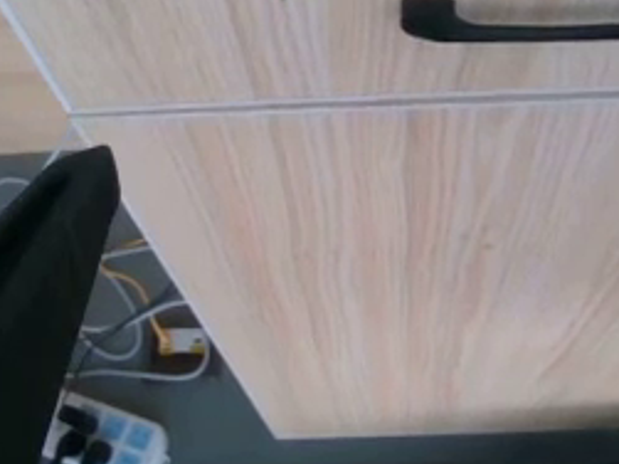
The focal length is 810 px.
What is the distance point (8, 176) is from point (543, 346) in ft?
2.722

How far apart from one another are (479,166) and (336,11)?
14.1 cm

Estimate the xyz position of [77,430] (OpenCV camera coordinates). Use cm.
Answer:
(-28.0, 24.0, 102.8)

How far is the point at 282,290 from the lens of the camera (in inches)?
22.74

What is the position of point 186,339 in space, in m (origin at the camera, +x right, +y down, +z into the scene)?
(-0.160, 0.139, 1.091)

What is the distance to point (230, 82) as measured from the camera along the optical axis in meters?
0.362

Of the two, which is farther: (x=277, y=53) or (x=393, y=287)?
(x=393, y=287)

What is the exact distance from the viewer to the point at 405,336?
26.34 inches

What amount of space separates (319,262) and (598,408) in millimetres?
514

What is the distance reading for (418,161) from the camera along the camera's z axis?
420 mm

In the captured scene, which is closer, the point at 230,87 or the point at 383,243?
the point at 230,87

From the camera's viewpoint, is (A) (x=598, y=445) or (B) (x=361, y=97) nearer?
(B) (x=361, y=97)

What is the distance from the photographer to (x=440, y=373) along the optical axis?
2.514 feet

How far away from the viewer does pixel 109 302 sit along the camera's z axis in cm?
112.6

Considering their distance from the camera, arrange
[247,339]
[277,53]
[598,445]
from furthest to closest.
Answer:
1. [598,445]
2. [247,339]
3. [277,53]

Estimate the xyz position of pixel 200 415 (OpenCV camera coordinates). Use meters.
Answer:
(-0.136, 0.231, 1.059)

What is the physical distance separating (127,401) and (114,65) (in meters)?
0.788

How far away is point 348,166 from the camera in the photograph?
426 millimetres

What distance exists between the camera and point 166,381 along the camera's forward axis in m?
1.078

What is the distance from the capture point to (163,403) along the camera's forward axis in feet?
3.503

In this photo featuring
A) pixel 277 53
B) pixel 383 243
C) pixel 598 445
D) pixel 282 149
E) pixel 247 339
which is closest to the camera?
pixel 277 53

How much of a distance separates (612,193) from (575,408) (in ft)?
1.676

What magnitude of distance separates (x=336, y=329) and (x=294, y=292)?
0.080m
